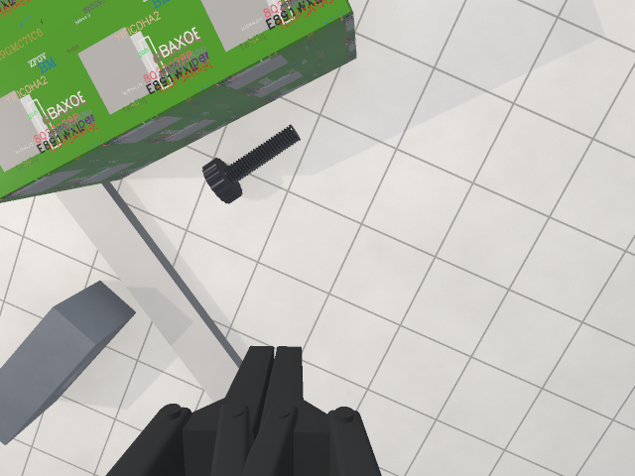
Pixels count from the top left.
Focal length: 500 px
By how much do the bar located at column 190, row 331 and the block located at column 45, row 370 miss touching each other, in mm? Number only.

13

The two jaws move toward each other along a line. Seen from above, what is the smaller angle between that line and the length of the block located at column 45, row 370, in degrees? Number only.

47

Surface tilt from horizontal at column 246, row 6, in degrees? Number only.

0

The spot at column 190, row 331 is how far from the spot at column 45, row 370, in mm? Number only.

90

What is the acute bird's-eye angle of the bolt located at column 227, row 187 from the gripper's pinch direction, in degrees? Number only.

33

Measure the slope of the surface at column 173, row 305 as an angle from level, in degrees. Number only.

0

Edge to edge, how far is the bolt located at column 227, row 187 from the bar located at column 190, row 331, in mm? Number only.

64

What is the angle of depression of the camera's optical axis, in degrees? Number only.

77

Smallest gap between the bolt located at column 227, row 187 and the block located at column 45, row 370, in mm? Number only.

111

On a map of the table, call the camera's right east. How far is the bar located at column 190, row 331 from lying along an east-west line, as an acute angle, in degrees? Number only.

56

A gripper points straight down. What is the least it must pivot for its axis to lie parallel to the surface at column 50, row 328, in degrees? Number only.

90

